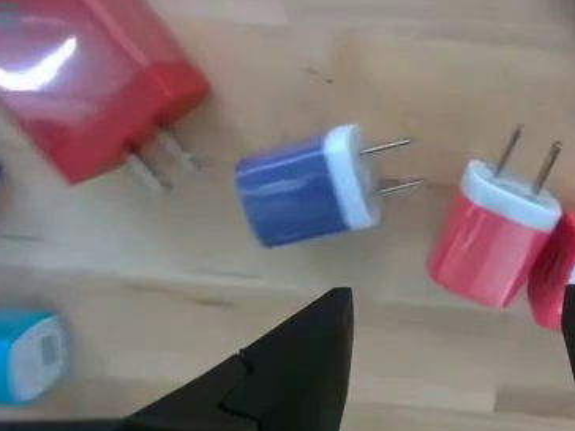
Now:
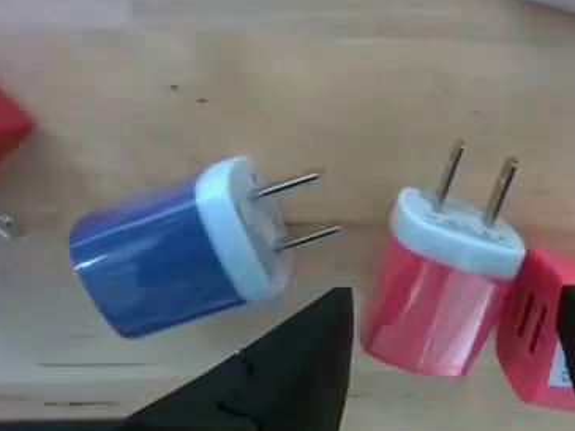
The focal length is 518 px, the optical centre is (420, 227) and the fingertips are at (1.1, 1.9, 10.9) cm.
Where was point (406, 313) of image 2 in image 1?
[465, 250]
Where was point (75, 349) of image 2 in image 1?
[219, 257]
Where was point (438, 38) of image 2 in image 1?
[510, 46]
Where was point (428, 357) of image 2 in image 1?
[479, 288]
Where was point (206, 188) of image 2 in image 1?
[331, 143]
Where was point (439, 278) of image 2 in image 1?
[493, 226]
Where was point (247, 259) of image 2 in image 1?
[354, 198]
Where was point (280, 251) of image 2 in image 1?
[376, 196]
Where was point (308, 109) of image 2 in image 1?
[407, 93]
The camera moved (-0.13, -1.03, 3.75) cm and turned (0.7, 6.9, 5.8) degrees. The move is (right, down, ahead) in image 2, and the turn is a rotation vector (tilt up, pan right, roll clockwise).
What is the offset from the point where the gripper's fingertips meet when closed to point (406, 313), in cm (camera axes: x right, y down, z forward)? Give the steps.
In image 1: (465, 250)
Lens distortion: small
With the camera's turn undone = (465, 250) rotated by (-0.7, -6.9, -5.8) degrees = (405, 255)
Shift in y = 255 - 313 = -58 px
Pixels from centre = 255 - 227 = 28 px
Depth = (focal length * move down - pixels from centre * move ahead) / shift = (518 * (-1.03) - 28 * 3.75) / (-58) = (-533.54 - 105) / (-58) = -638.54 / (-58) = 11.0 cm
Right of the camera = (x - centre x) * depth / focal length = (406 - 420) * 11.0 / 518 = -0.3 cm
Down from the camera = (y - centre y) * depth / focal length = (313 - 227) * 11.0 / 518 = 1.8 cm
From the fingertips = (right, down, depth) - fingertips = (-0.3, 1.8, 11.0) - (1.1, 1.9, 10.9) = (-1.4, -0.1, 0.1) cm
Between the fingers? yes
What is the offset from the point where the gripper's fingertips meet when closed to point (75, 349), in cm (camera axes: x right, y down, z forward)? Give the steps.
In image 1: (219, 257)
Lens distortion: small
With the camera's turn undone = (219, 257) rotated by (-0.7, -6.9, -5.8) degrees = (148, 290)
Shift in x = 148 - 75 = 73 px
Pixels from centre = 148 - 420 = -272 px
Depth = (focal length * move right - pixels from centre * move ahead) / shift = (518 * (-0.13) - (-272) * 3.75) / 73 = (-67.34 - (-1020)) / 73 = 952.66 / 73 = 13.1 cm
Right of the camera: about -8.9 cm
Down from the camera: about 3.2 cm
From the fingertips = (right, down, depth) - fingertips = (-8.9, 3.2, 13.1) - (1.1, 1.9, 10.9) = (-10.0, 1.3, 2.2) cm
Between the fingers? no
